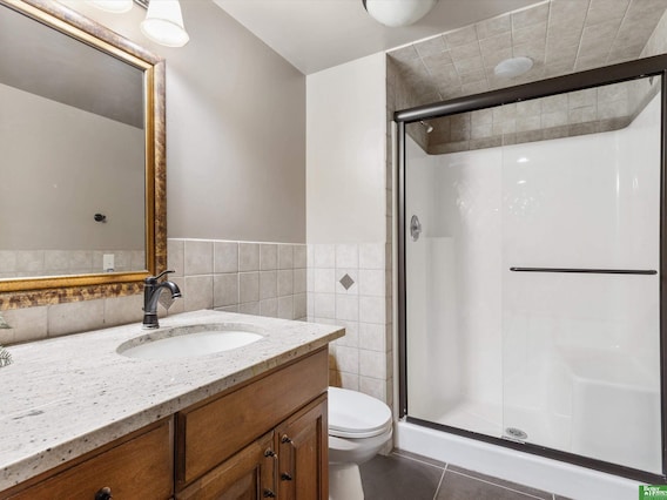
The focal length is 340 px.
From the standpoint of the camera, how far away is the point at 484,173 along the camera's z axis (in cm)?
238

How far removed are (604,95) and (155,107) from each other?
7.80 ft

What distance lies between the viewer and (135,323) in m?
1.16

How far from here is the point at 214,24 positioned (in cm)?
152

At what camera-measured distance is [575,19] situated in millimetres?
1682

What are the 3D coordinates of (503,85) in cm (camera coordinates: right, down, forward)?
(115, -112, 235)

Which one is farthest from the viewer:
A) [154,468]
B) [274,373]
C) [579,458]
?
[579,458]

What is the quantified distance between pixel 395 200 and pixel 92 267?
153 cm

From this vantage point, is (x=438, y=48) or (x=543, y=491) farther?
(x=438, y=48)

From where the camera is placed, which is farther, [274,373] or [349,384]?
[349,384]

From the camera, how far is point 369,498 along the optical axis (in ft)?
5.02

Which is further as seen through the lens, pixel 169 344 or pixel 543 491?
pixel 543 491

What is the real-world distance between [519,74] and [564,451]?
2.14 meters

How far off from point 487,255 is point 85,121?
7.57 ft

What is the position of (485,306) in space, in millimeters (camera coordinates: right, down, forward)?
(1034, 389, 2364)

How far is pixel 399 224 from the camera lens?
2.02m

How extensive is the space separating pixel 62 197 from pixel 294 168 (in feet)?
4.10

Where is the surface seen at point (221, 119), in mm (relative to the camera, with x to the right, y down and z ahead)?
(-521, -605, 1544)

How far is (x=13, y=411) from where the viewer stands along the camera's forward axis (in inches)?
19.6

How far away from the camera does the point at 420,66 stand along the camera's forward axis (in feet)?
6.85

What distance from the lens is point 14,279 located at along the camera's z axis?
2.91 ft

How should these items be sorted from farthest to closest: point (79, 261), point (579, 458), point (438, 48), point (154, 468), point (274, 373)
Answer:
point (438, 48) → point (579, 458) → point (79, 261) → point (274, 373) → point (154, 468)

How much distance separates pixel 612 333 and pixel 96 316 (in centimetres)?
247
